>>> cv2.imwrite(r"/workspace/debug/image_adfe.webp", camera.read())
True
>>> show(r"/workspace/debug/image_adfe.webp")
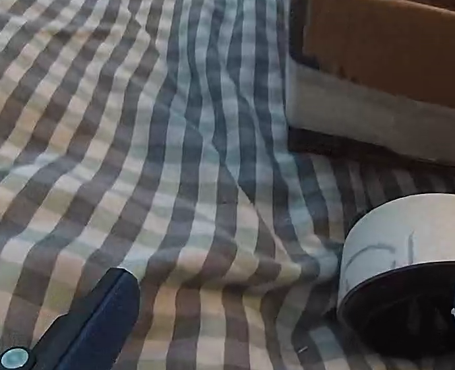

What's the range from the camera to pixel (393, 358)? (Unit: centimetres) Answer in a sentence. The photo places pixel (393, 358) at a depth of 15.3 centimeters.
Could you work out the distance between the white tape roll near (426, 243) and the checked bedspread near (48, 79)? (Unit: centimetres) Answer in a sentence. In the real scene, the white tape roll near (426, 243) and the checked bedspread near (48, 79) are separated by 18.8 centimeters, point to point.
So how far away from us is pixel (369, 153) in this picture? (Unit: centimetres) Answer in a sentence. The estimated depth of pixel (369, 153) from the camera is 20.6 centimeters.
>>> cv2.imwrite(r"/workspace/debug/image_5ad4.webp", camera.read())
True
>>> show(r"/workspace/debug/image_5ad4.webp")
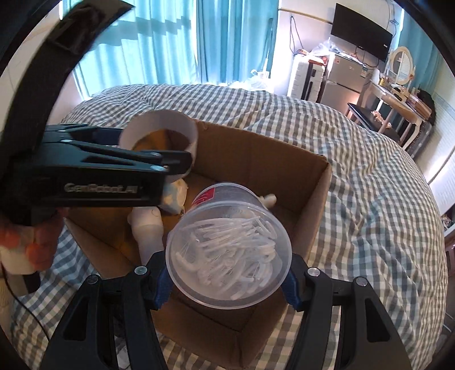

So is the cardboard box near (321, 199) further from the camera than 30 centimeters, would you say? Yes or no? no
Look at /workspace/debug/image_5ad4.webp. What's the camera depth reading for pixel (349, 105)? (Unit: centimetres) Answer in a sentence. From the lens, pixel (349, 105) is about 107.6 centimeters away.
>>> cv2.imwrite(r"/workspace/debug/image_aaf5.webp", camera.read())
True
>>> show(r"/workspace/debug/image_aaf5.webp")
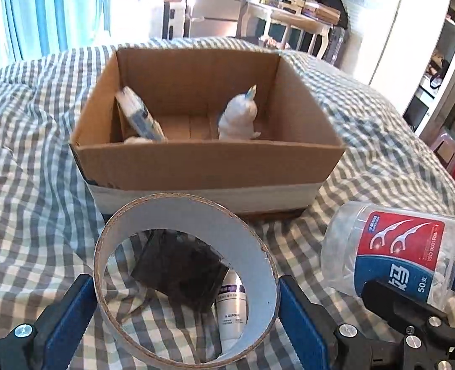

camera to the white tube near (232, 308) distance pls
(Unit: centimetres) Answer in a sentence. The scene depth at the white tube near (232, 308) is 19.8 centimeters.
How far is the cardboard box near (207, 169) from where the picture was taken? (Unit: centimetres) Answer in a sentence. The distance between the lens and the cardboard box near (207, 169) is 19.2 centimeters.
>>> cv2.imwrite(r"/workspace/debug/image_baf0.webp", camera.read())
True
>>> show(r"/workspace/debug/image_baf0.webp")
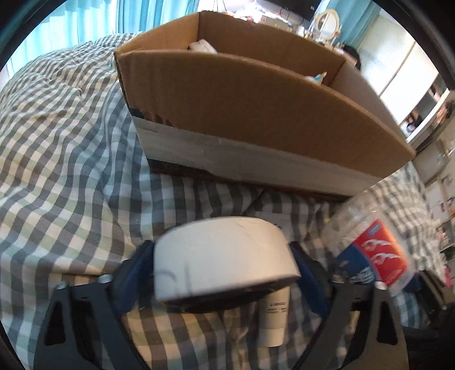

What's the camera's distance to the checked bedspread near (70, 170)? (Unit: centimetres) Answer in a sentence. From the lens, the checked bedspread near (70, 170) is about 10.5 centimeters away.
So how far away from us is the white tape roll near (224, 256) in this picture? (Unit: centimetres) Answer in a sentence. The camera is separated from the white tape roll near (224, 256) by 6.3 centimeters.
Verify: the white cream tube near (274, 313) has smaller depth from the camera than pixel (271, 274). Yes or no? no
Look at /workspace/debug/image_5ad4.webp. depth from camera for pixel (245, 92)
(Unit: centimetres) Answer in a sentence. From the lens, pixel (245, 92) is about 44.3 centimeters away.
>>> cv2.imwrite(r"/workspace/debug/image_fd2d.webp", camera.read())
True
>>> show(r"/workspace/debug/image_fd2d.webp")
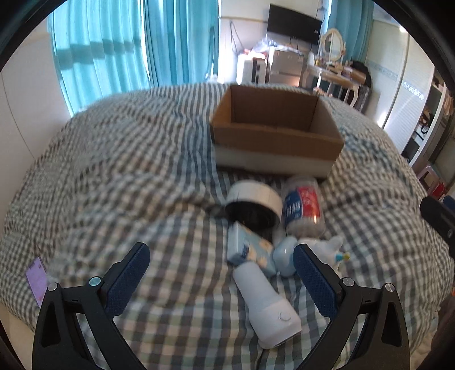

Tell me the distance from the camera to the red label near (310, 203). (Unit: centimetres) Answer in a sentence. The range from the camera to the red label near (310, 203) is 22.5 centimeters.
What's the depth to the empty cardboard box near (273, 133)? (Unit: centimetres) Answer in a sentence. The range from the camera to the empty cardboard box near (273, 133) is 23.7 centimeters.
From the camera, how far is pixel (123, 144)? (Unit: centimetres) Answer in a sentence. The z-distance from the camera to pixel (123, 144) is 28.4 centimeters.
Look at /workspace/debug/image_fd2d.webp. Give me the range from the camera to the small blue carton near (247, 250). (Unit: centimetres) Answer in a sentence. The depth of the small blue carton near (247, 250) is 19.5 centimeters.
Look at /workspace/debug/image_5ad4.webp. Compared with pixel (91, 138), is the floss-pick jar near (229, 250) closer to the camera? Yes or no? yes
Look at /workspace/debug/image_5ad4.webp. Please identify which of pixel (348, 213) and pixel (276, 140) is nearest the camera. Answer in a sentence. In the comparison between pixel (348, 213) and pixel (276, 140), the closer to the camera is pixel (276, 140).
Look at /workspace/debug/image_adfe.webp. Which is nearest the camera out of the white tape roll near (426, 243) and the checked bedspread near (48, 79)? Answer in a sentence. Comparing how far the white tape roll near (426, 243) and the checked bedspread near (48, 79) are from the camera, the nearer is the white tape roll.
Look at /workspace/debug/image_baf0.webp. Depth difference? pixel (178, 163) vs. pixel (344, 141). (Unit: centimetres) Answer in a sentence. From the camera, pixel (178, 163) is more distant than pixel (344, 141) by 4.4 centimeters.
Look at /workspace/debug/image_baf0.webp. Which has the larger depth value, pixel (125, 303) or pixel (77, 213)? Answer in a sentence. Comparing how far pixel (125, 303) and pixel (77, 213) are from the camera, the farther is pixel (77, 213).
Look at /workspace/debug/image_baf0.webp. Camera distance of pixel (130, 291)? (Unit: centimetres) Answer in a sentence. By my estimate, pixel (130, 291) is 6.4 centimeters from the camera.
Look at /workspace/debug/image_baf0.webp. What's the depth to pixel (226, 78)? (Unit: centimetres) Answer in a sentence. The z-distance from the camera to pixel (226, 78) is 6.2 centimeters.
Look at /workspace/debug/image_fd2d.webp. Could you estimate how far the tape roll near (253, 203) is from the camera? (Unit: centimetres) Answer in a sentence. The distance from the camera to the tape roll near (253, 203) is 21.8 centimeters.
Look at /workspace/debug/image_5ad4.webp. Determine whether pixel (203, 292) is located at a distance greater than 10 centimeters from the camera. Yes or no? no
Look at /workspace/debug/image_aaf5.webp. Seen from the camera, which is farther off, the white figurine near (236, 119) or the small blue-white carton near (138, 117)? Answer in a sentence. Between the white figurine near (236, 119) and the small blue-white carton near (138, 117), the object deeper in the scene is the white figurine.
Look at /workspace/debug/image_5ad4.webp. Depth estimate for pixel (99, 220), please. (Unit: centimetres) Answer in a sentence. The distance between the camera and pixel (99, 220) comes out to 17.6 centimeters.
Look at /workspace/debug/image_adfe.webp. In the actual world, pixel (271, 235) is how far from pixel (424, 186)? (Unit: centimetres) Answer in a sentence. The straight-line distance between pixel (271, 235) and pixel (424, 186) is 9.8 centimeters.
